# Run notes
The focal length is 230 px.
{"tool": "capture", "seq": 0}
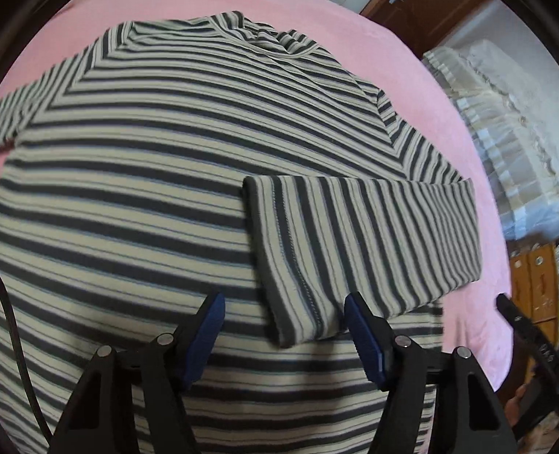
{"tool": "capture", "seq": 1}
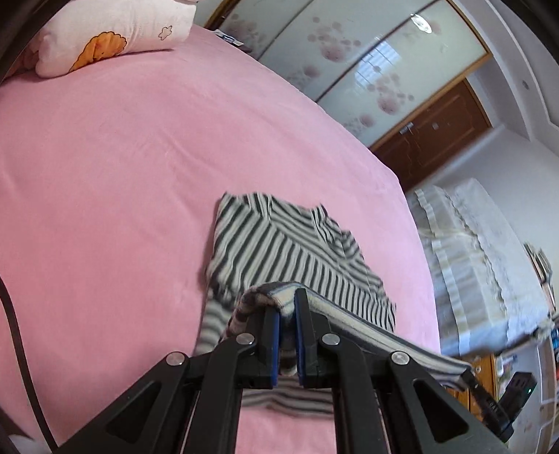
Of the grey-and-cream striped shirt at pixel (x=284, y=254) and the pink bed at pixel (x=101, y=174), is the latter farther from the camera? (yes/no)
No
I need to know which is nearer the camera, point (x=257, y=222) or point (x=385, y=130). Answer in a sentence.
It's point (x=257, y=222).
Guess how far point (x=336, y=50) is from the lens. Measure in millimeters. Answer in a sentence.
The depth is 1516 millimeters.
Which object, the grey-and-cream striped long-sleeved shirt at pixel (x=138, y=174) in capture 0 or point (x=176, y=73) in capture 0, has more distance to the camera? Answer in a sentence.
Point (x=176, y=73) in capture 0 sits farther back.
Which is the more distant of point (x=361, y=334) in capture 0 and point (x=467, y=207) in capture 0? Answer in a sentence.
Point (x=467, y=207) in capture 0 is further.
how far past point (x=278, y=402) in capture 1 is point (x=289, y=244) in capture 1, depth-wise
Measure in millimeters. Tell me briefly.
About 183 millimeters.
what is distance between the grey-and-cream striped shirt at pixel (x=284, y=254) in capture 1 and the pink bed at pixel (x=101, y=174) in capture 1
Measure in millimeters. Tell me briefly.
Approximately 341 millimeters.
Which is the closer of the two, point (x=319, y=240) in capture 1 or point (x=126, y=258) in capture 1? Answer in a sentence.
Point (x=126, y=258) in capture 1 sits closer.
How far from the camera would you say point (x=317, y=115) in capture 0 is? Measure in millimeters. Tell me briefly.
Around 172 millimeters.
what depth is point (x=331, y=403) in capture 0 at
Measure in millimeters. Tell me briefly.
Close to 98 millimeters.
